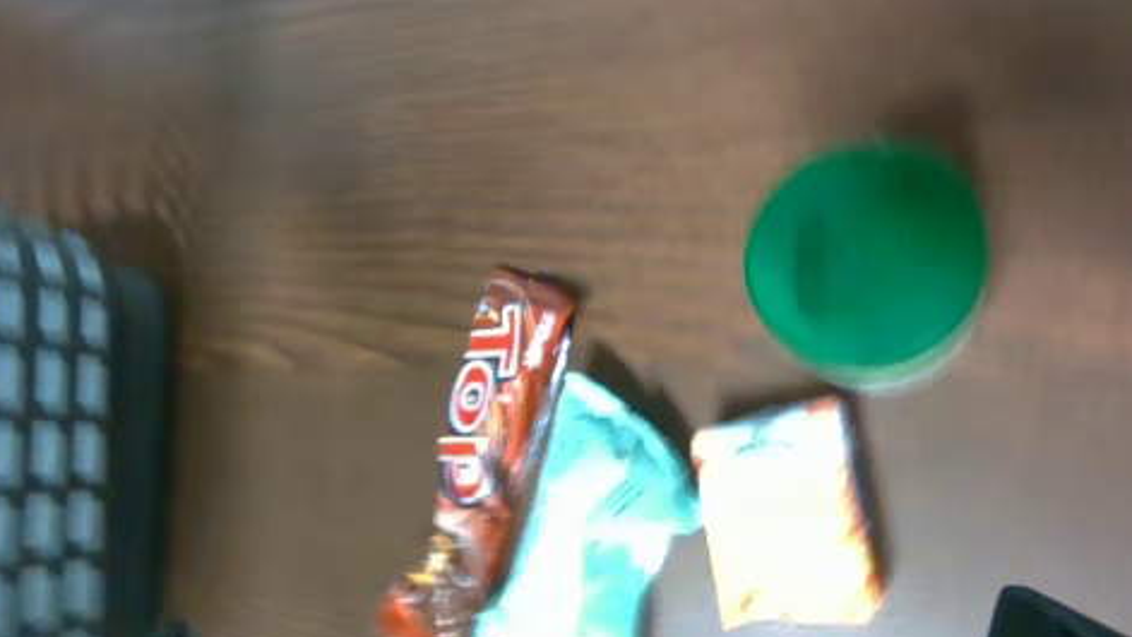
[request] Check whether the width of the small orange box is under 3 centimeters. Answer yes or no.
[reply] no
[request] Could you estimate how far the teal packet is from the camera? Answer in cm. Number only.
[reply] 28.9
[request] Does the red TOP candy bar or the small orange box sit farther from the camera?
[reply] red TOP candy bar
